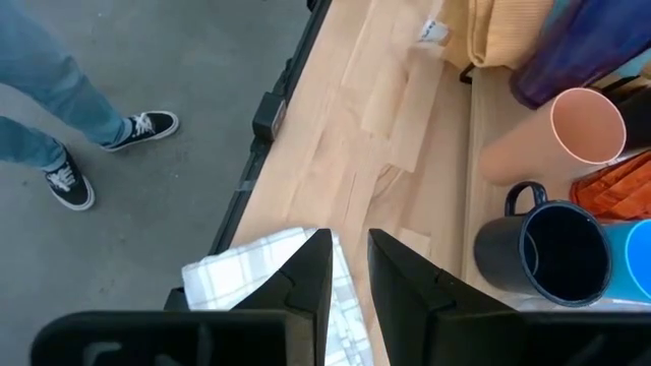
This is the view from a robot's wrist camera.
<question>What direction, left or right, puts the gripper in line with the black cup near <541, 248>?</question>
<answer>I'm going with right.</answer>
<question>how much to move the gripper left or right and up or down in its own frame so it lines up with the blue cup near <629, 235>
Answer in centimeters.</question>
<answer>The alignment correction needed for the blue cup near <629, 235> in the gripper's own frame is 29.7 cm to the right and 10.8 cm down.</answer>
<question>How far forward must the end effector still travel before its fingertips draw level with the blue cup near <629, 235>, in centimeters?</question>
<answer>Looks like 19.6 cm.</answer>
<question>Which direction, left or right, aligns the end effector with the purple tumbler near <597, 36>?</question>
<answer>Right!</answer>
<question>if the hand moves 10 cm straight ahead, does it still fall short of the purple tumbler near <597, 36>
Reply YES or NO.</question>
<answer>YES.</answer>
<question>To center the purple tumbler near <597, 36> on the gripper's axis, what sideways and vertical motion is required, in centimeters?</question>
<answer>Go 24.4 cm to the right and 7.8 cm up.</answer>
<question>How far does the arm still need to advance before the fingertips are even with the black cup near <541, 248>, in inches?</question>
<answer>10.0 in forward.</answer>
